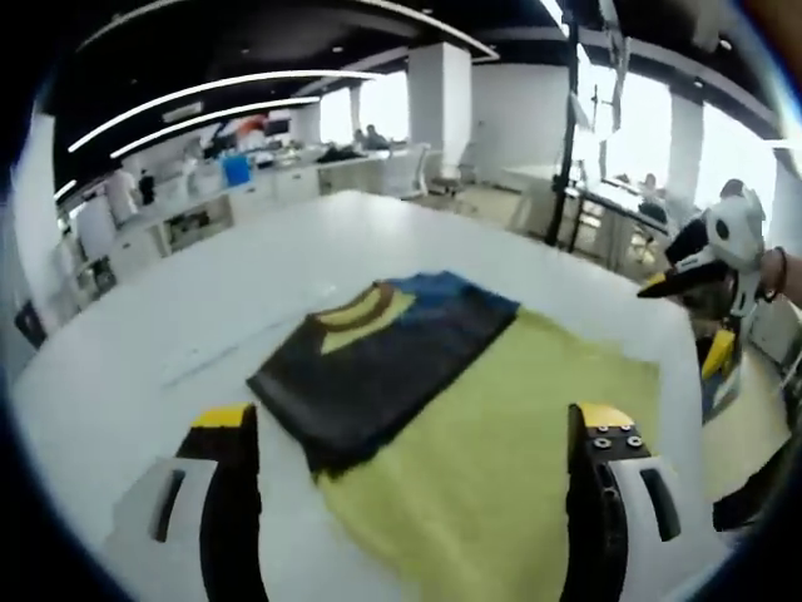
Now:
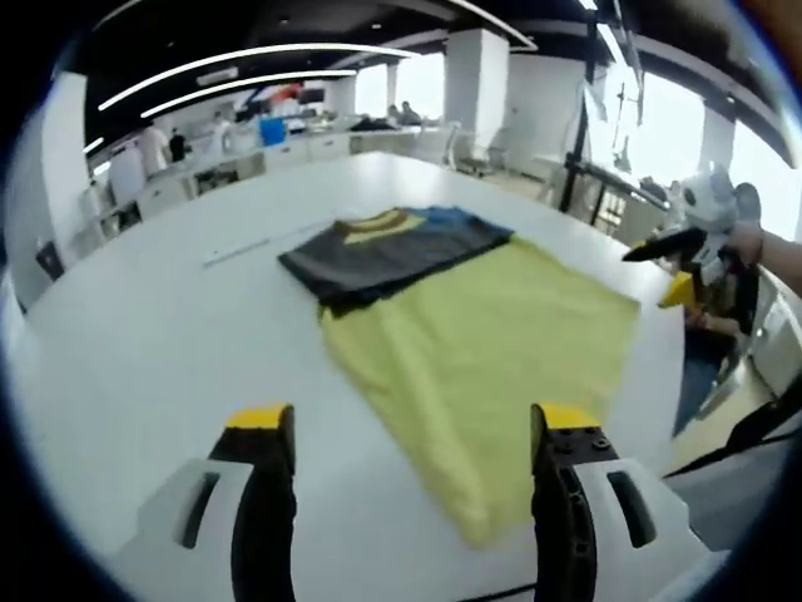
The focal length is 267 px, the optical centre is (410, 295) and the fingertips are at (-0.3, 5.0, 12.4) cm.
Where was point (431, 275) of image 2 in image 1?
[437, 395]
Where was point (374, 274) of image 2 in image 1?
[367, 407]
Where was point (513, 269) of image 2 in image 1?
[524, 357]
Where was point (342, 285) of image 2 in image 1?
[334, 442]
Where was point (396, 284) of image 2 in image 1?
[399, 422]
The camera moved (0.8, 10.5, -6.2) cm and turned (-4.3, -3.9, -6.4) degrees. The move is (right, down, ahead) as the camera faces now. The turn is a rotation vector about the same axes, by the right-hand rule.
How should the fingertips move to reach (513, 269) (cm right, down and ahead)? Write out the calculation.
Match in image 1: (524, 357)
Lens distortion: too large to triangulate
Estimated depth ~ 33.3 cm
Right of the camera ~ 13.5 cm
Down from the camera ~ -3.5 cm
Offset = (right, down, depth) - fingertips = (13.5, -3.5, 33.3) - (-0.3, 5.0, 12.4) = (13.8, -8.5, 20.9) cm
Between the fingers? no
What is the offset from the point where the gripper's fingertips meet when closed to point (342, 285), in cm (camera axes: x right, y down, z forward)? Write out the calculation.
Match in image 1: (334, 442)
Lens distortion: too large to triangulate
Estimated depth ~ 27.0 cm
Right of the camera ~ -7.1 cm
Down from the camera ~ -1.1 cm
Offset = (right, down, depth) - fingertips = (-7.1, -1.1, 27.0) - (-0.3, 5.0, 12.4) = (-6.8, -6.1, 14.6) cm
Between the fingers? no
